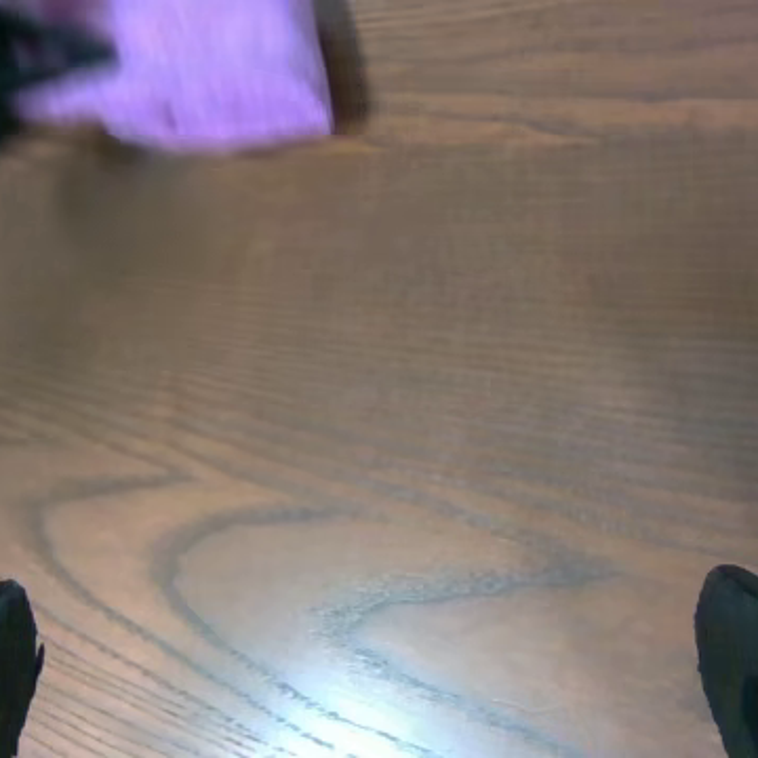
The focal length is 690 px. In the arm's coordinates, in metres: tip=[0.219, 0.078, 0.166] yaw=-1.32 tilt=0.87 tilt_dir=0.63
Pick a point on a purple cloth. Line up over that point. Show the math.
Purple cloth: pixel (213, 87)
Spot straight below the gripper: (544, 631)
Error right in the image: about -0.123 m
Error up in the image: about 0.244 m
Image right, in the arm's axes = (cos(yaw), sin(yaw)) = (cos(-1.32), sin(-1.32)) = (0.248, -0.969)
Image up, in the arm's axes = (-sin(yaw), cos(yaw)) = (0.969, 0.248)
Move = error right * image right + error up * image up = -0.123 * (0.248, -0.969) + 0.244 * (0.969, 0.248) = (0.206, 0.180) m
Target = tip + move = (0.219, 0.078) + (0.206, 0.180) = (0.425, 0.258) m
Length of the move = sqrt(0.206^2 + 0.180^2) = 0.274 m
Lined up before moving (within 0.02 m)? 0.274 >= 0.02, so no
